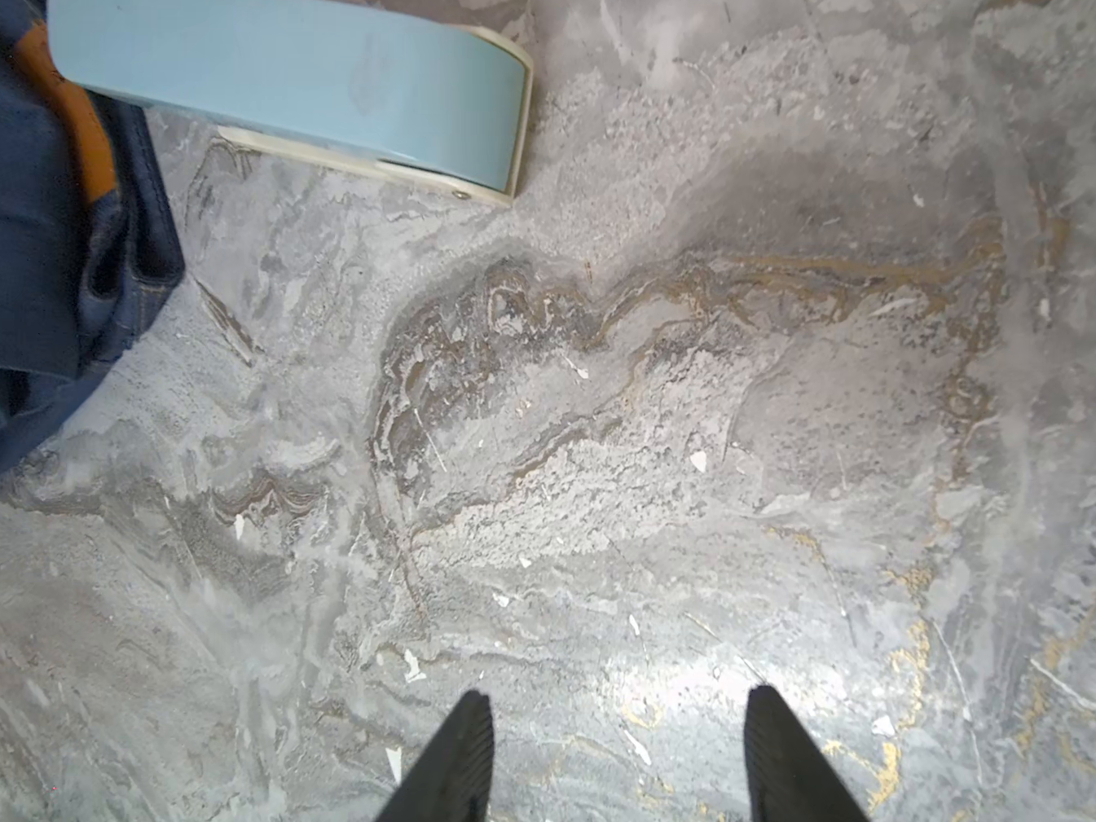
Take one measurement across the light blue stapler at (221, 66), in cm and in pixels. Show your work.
Actual span ≈ 15.2 cm
Opposite edges: (48, 34), (527, 123)
Span in pixels = √((527 - 48)² + (123 - 34)²) = 487 px
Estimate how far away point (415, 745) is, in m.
0.239
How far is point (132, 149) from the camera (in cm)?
26.5
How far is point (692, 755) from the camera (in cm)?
18.3
